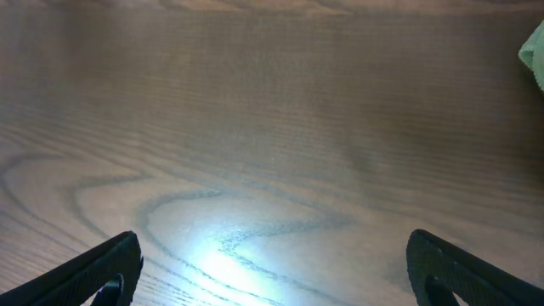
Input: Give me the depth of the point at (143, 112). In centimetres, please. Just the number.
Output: 28.9
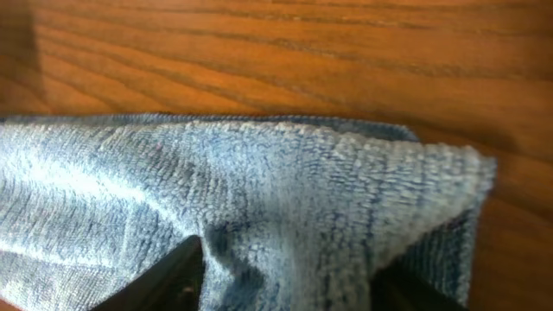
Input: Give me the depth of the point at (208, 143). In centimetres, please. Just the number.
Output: 11.7
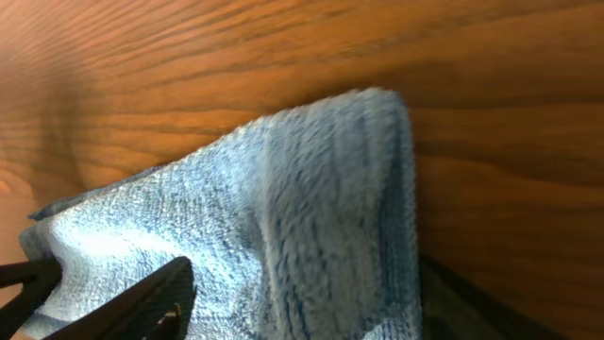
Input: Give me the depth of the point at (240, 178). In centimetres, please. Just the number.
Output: 11.8
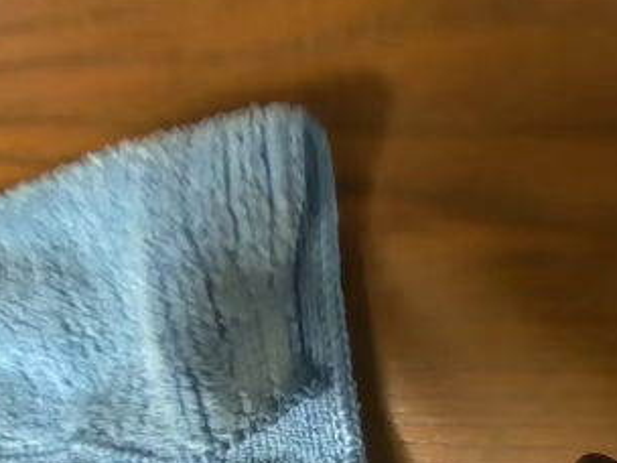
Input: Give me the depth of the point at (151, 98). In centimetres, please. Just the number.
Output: 18.0
